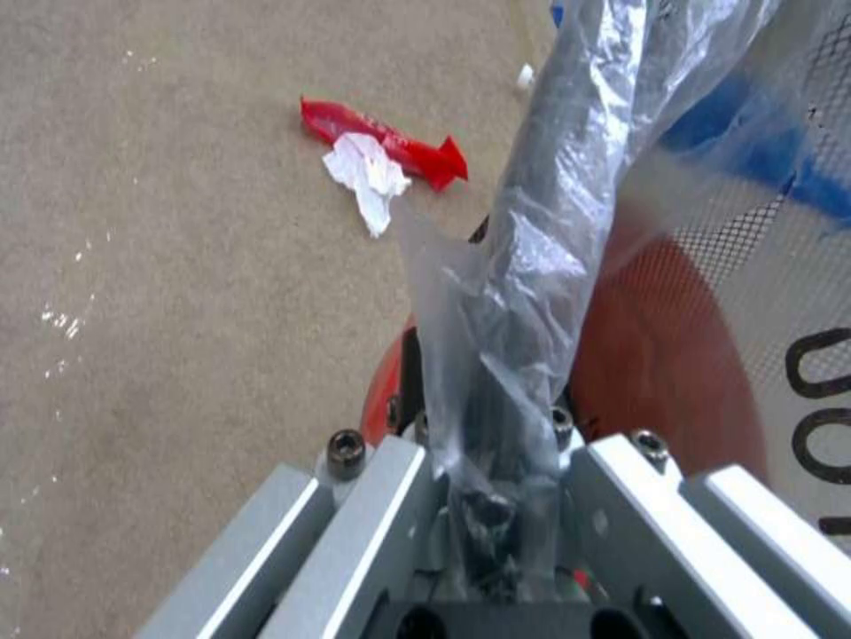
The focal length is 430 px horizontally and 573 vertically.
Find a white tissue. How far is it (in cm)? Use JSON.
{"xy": [359, 162], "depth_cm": 56.4}
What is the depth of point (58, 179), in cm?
41.3
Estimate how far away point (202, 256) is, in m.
0.44
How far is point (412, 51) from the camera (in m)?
0.73
